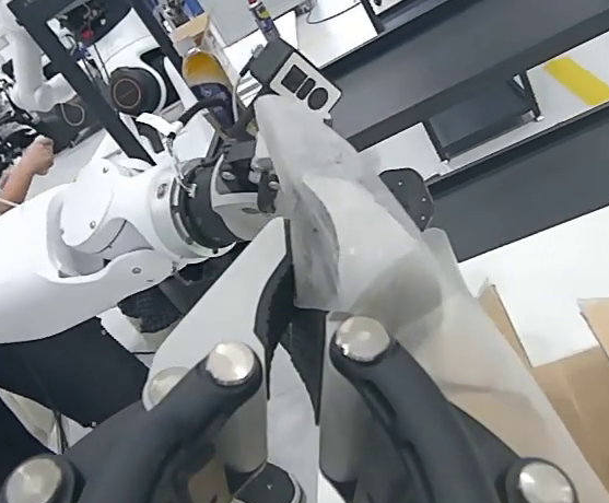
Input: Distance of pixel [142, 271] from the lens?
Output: About 41.3 centimetres
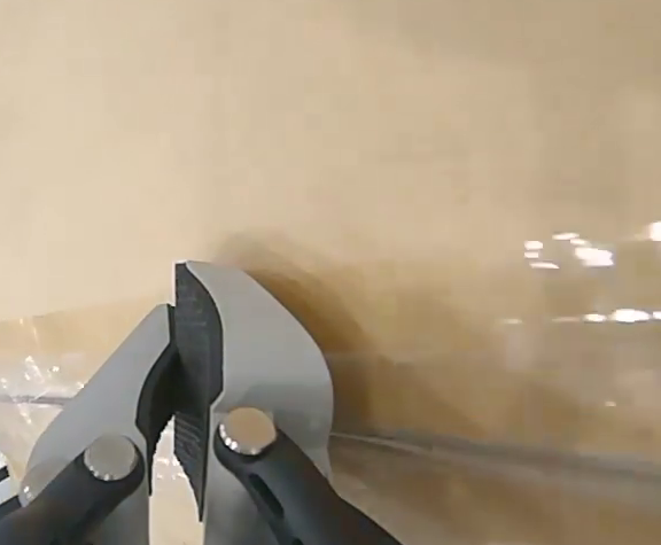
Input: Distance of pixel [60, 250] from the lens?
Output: About 16.0 centimetres
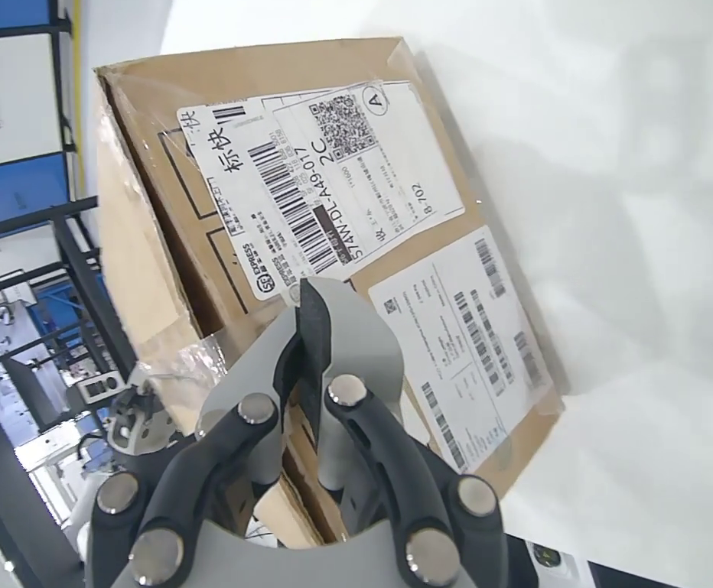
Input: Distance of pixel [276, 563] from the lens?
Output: About 5.4 centimetres
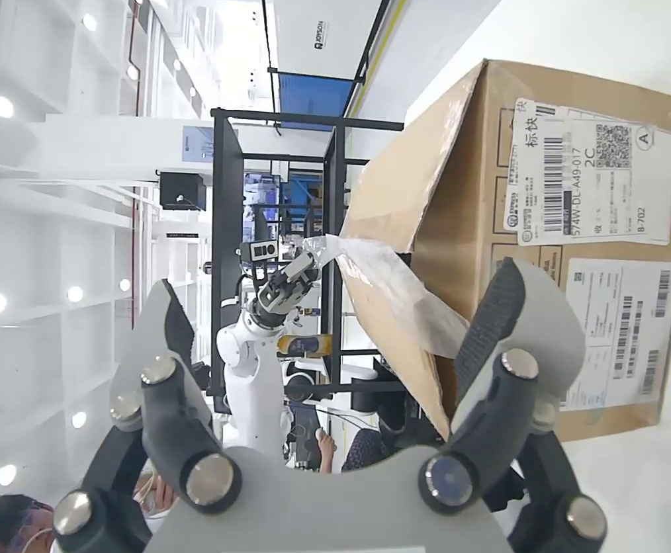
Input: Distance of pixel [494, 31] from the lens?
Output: About 38.3 centimetres
